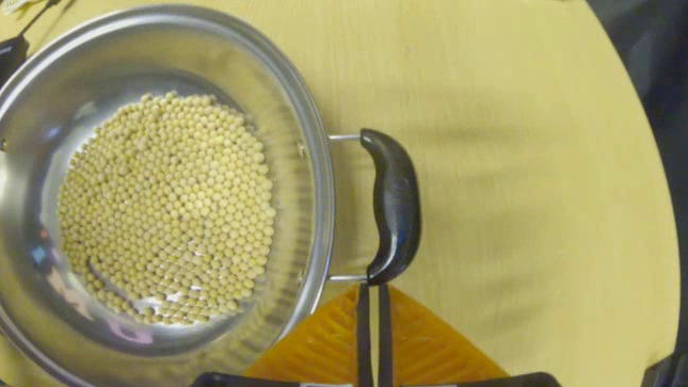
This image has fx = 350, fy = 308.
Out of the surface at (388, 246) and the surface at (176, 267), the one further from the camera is the surface at (176, 267).
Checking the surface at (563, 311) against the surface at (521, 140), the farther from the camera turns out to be the surface at (521, 140).
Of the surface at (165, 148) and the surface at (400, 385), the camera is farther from the surface at (165, 148).
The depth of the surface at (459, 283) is 208 millimetres.
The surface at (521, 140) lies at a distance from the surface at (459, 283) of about 133 millimetres.
